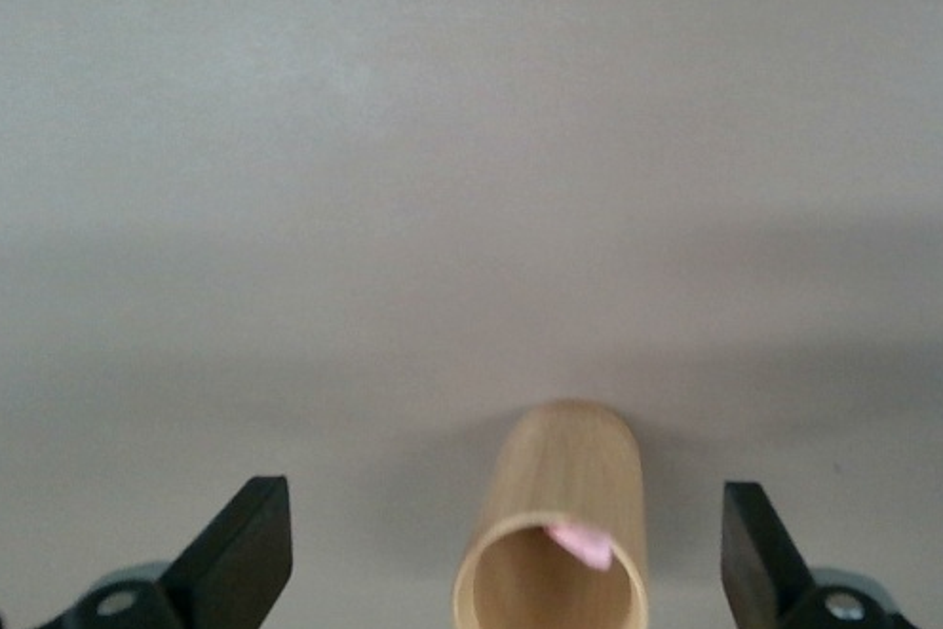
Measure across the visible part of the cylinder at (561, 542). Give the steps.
Real size ≈ 7.1 cm
Edge pixels: (470, 542), (645, 542)
Size in the image = 645 - 470 = 175 px
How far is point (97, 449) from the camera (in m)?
0.433
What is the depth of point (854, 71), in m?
0.368
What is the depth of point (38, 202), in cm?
41.1
